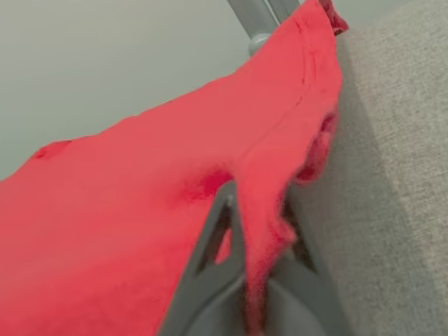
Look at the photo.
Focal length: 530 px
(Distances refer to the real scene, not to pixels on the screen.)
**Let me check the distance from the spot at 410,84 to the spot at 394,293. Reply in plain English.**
100mm

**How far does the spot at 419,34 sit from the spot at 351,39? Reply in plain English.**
The distance is about 40mm.

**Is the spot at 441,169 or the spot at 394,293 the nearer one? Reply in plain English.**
The spot at 394,293 is closer to the camera.

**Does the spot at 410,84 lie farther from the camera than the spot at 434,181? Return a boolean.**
true

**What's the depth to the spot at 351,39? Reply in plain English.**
Close to 274mm.

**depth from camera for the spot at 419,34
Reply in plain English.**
243mm from the camera.

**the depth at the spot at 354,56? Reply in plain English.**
That's 257mm.

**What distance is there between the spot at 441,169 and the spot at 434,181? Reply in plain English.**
I'd say 5mm.

